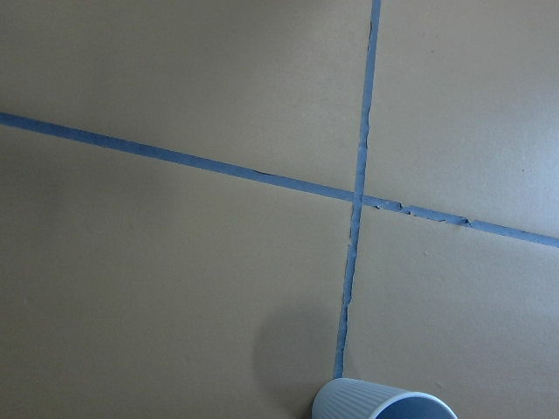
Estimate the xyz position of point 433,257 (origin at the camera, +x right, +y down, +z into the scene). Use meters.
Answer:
(0.155, 0.046, 0.409)

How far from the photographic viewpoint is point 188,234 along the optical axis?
0.344 metres

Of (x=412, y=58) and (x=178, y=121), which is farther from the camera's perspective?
(x=412, y=58)

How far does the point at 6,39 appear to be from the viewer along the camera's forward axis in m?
0.328

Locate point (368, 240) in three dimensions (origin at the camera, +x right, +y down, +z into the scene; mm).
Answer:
(85, 28, 391)

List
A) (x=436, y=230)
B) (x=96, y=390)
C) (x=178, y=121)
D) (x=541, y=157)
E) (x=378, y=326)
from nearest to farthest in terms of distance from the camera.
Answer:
(x=96, y=390)
(x=178, y=121)
(x=378, y=326)
(x=436, y=230)
(x=541, y=157)

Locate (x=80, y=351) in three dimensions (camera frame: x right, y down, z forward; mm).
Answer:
(-151, 106, 308)

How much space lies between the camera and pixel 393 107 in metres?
0.423

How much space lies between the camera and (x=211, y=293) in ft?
1.124

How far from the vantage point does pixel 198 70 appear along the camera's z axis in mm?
370

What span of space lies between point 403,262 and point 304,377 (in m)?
0.144

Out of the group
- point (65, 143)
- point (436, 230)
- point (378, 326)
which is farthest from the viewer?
point (436, 230)

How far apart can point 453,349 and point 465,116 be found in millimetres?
248

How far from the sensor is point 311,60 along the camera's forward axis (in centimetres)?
40.4

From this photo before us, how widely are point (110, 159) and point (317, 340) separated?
9.31 inches

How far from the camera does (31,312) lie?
30.3 centimetres

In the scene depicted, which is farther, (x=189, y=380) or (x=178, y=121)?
(x=178, y=121)

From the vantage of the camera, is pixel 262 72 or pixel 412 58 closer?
pixel 262 72

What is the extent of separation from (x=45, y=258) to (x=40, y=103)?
12.6 centimetres

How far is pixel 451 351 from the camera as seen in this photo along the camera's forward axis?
0.398 m

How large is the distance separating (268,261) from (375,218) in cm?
11.6

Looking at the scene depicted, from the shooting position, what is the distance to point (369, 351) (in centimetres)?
37.4

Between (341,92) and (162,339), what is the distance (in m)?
0.283
